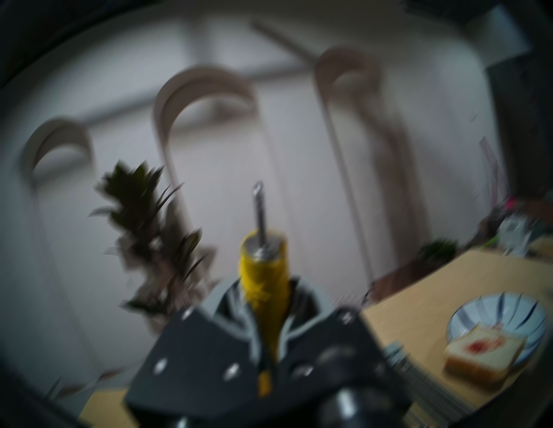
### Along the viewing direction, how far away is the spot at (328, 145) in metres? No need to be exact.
Its depth is about 1.7 metres.

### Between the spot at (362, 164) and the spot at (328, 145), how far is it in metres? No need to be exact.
0.5 metres or so.

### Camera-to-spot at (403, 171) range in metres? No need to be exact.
Close to 2.0 metres.

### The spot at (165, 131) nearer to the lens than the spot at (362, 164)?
yes

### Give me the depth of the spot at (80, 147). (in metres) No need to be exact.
The camera is 1.5 metres from the spot at (80, 147).

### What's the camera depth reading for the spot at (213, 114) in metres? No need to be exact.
Its depth is about 1.7 metres.

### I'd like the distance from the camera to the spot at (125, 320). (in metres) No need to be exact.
Depth: 1.5 metres.

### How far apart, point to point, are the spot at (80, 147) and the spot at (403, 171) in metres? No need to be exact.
They're about 2.9 metres apart.

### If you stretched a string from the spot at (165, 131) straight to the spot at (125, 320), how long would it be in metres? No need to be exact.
The distance is about 1.6 metres.

